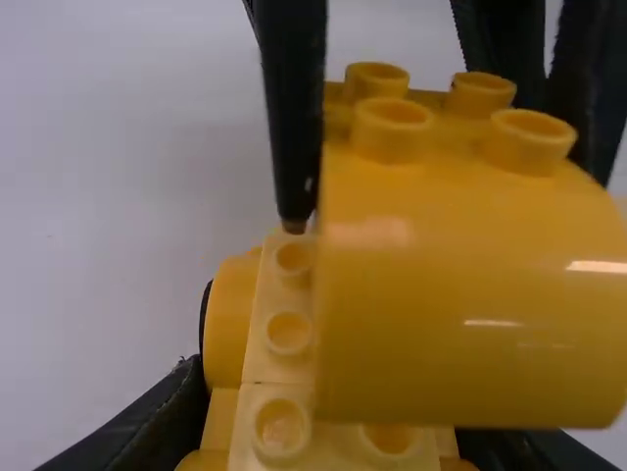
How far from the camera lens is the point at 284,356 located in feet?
0.22

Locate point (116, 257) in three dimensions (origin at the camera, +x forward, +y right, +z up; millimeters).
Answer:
(129, -70, -6)

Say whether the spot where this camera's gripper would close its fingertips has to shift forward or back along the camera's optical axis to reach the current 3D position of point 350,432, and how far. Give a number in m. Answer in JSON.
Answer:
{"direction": "back", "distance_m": 0.035}

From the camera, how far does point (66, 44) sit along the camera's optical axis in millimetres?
234

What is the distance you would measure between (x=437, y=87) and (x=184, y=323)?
7.25 inches

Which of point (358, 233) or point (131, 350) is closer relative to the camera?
point (358, 233)

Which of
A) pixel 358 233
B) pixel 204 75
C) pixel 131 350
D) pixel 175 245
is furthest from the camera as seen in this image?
pixel 204 75

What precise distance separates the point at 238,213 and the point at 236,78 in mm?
107

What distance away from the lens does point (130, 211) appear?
14.4 cm

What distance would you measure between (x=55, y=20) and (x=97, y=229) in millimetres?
213

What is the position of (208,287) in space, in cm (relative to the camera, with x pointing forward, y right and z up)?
(11.7, -3.5, -1.5)

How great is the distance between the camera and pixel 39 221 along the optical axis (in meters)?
0.14

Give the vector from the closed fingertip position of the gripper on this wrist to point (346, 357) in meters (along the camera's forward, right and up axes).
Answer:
(-0.056, 0.002, 0.023)

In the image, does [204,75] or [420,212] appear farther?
[204,75]

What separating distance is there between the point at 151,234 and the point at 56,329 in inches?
1.64

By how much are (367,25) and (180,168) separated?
0.19m

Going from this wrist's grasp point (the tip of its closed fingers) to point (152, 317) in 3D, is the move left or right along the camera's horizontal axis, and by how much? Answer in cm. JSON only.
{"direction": "left", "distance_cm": 5.2}

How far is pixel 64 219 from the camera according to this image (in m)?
0.14

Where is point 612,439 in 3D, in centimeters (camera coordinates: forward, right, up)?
(9.8, 7.5, -5.2)

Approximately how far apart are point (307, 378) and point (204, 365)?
28 mm

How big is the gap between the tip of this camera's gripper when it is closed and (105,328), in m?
0.07

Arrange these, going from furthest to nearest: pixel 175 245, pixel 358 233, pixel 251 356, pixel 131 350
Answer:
pixel 175 245 > pixel 131 350 > pixel 251 356 > pixel 358 233

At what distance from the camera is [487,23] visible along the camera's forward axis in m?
0.07

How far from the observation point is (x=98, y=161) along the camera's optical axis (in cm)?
16.2

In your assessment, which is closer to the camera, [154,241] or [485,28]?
[485,28]

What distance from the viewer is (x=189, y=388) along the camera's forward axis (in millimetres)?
74

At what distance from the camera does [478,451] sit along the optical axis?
0.06 metres
